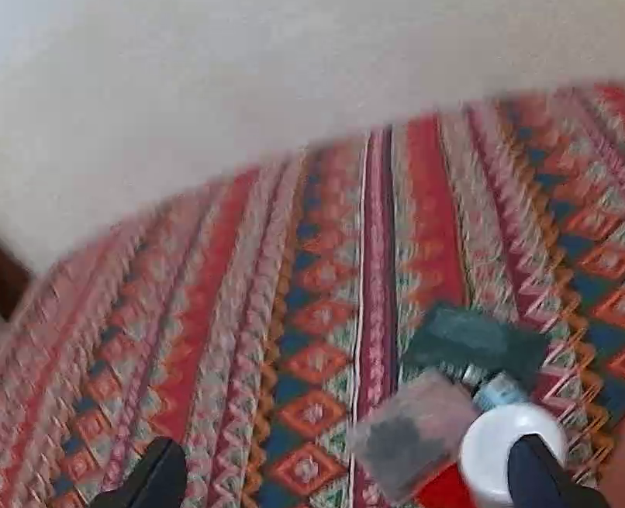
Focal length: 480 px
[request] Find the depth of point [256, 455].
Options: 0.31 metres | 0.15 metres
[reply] 0.31 metres
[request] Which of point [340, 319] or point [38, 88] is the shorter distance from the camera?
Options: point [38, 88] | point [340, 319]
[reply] point [340, 319]
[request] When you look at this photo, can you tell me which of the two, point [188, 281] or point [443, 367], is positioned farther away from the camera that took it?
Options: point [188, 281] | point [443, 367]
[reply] point [188, 281]
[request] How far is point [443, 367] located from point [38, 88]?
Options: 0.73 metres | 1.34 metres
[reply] 0.73 metres
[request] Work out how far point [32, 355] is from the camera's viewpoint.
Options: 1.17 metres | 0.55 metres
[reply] 0.55 metres
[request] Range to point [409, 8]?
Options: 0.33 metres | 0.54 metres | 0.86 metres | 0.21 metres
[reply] 0.54 metres
